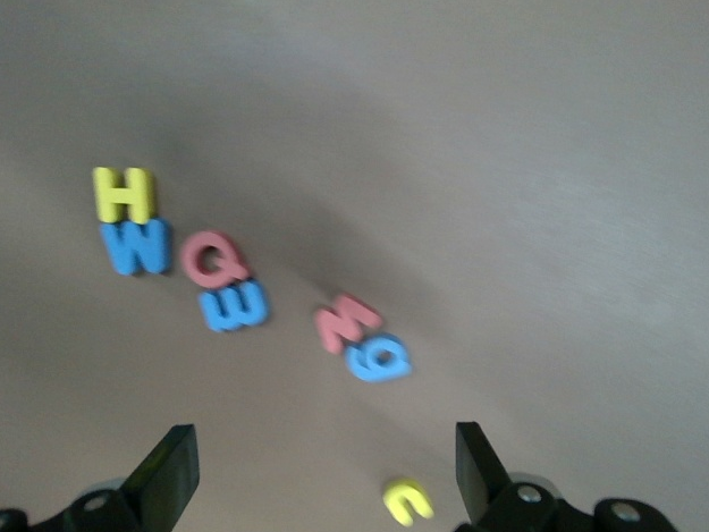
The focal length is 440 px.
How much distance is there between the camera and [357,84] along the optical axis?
8.92 inches

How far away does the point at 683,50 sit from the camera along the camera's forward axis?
0.665ft

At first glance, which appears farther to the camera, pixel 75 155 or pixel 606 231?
pixel 75 155

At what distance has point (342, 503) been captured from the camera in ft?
0.929

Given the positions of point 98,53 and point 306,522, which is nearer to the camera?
point 98,53

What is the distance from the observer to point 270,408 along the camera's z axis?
0.904 feet

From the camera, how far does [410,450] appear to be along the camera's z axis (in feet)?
0.879

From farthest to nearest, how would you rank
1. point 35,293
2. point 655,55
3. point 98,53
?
point 35,293 → point 98,53 → point 655,55

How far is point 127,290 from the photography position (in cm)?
27.3

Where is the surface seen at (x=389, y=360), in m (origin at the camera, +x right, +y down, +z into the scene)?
(0.020, 0.054, 0.253)

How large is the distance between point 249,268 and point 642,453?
0.249m

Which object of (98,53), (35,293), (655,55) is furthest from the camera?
(35,293)

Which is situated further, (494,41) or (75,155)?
(75,155)

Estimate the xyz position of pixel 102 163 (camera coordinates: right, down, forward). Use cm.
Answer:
(-14.8, -6.0, 25.7)

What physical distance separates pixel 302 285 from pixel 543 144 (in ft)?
0.488

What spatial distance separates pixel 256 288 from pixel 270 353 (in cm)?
4.3

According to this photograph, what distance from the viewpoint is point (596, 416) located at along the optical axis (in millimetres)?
246

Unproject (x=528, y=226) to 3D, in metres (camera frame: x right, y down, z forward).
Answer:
(0.091, -0.021, 0.229)

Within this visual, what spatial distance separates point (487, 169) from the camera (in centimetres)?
22.6

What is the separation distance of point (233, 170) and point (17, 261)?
16.0 cm

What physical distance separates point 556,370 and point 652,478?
8.7 cm

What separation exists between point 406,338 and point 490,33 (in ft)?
0.538

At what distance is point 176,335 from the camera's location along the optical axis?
0.274 m
